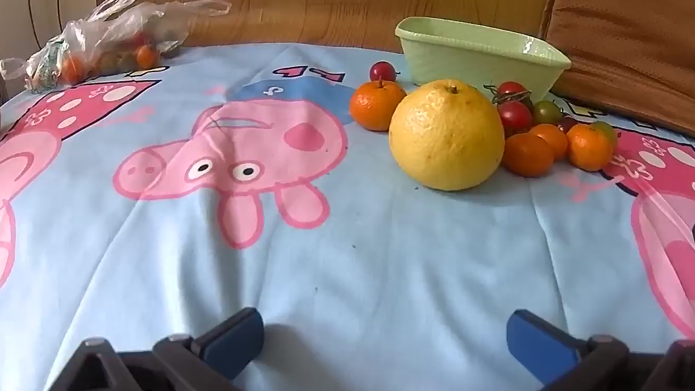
(1) i need the depth for the pale green tray
Report lengths in centimeters. Round it. Answer in a sentence.
Solution: From the lens, the pale green tray is about 32 centimeters away.
(2) need width of the yellow fruit seen at (446, 130)
Report lengths in centimeters. Round it. Answer in a sentence.
Solution: From the image, the width of the yellow fruit seen at (446, 130) is estimated at 6 centimeters.
(3) what's the real distance the pale green tray seen at (474, 55) to the plastic bag seen at (98, 45)
Report lengths in centimeters. Round it. Answer in a sentence.
Solution: The vector from the pale green tray seen at (474, 55) to the plastic bag seen at (98, 45) has a length of 46 centimeters.
(4) What distance is the plastic bag seen at (98, 45) from the camera at (centimeters)? Round it. Answer in a sentence.
Solution: From where the picture was taken, the plastic bag seen at (98, 45) is about 35 centimeters away.
(5) Give me the range from the camera to the yellow fruit seen at (446, 130). Report lengths in centimeters. Round it. Answer in a sentence.
Solution: The camera's distance to the yellow fruit seen at (446, 130) comes out to 20 centimeters.
